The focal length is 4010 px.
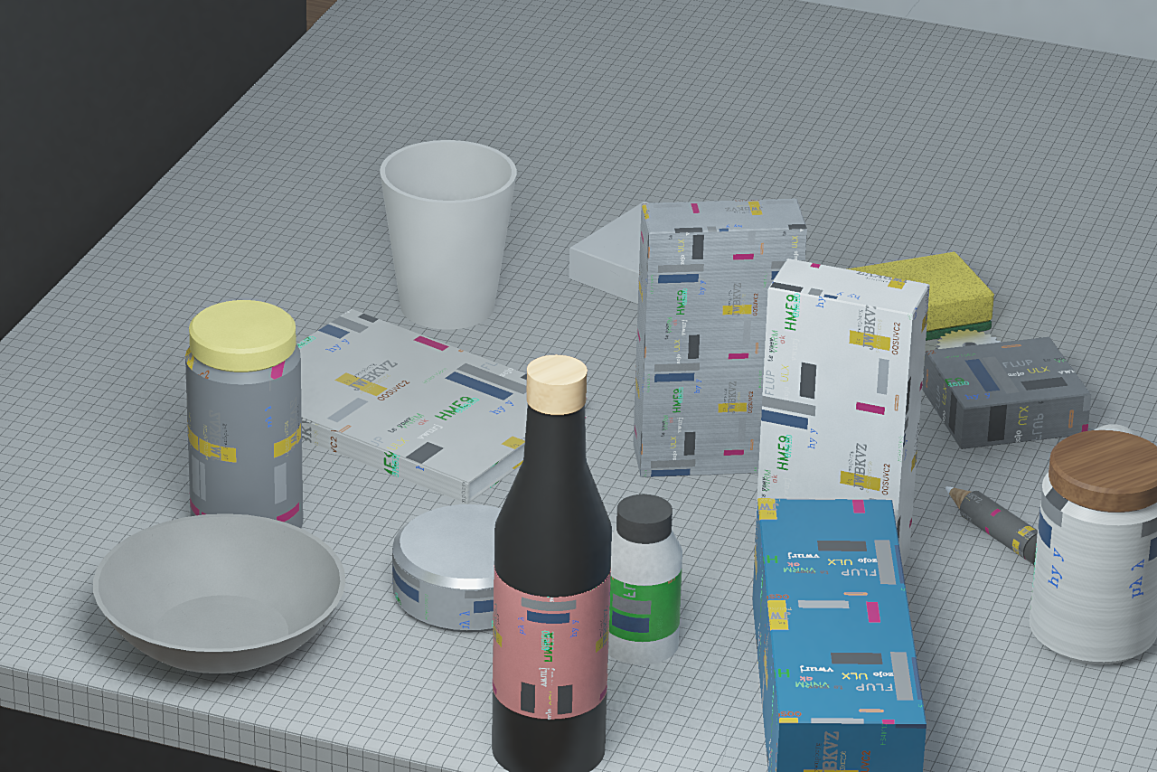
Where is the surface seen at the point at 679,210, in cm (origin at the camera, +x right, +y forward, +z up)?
(5.8, 229.4, 10.1)

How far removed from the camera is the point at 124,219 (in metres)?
2.62

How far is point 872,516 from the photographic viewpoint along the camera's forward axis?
2195mm

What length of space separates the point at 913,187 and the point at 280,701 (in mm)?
722

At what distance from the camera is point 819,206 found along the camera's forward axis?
2.65m

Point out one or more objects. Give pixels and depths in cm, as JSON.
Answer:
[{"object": "can", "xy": [447, 567], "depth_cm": 220.1}, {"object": "cup", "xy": [447, 229], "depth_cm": 245.3}]

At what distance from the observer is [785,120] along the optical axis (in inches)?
108.74

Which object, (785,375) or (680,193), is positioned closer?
(785,375)

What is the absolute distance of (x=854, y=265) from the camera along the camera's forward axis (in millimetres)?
2584

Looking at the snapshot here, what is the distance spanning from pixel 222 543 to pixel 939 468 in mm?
435

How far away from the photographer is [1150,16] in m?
2.84

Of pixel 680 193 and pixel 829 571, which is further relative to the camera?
pixel 680 193

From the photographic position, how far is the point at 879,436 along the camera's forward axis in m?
2.21

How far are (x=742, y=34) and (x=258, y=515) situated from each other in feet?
2.51

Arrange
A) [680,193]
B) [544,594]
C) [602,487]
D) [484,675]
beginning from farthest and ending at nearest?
[680,193], [602,487], [484,675], [544,594]

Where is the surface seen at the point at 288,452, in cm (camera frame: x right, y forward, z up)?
(-16.2, 224.6, -3.7)

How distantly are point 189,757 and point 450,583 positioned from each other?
1027 mm

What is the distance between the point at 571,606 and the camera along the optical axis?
2037 millimetres
